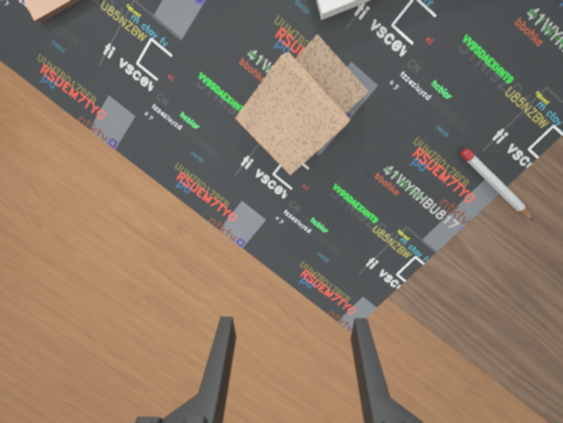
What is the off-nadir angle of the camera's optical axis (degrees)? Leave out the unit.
17
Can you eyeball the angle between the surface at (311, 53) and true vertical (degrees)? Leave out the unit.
90
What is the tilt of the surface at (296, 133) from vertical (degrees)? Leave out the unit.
63
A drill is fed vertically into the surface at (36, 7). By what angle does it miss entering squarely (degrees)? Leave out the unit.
0
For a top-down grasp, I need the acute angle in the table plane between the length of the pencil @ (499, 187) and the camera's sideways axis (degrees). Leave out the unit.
41
